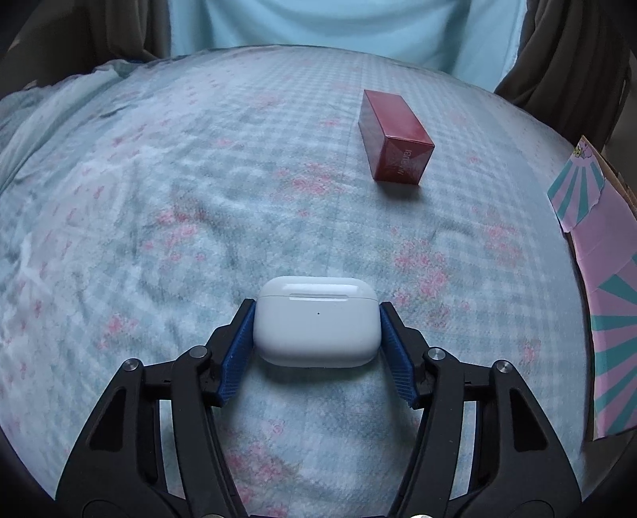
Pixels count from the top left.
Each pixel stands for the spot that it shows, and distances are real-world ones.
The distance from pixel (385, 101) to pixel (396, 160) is 7.7 centimetres.
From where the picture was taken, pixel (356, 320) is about 10.3 centimetres away.
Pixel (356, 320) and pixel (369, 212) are 8.8 centimetres apart.
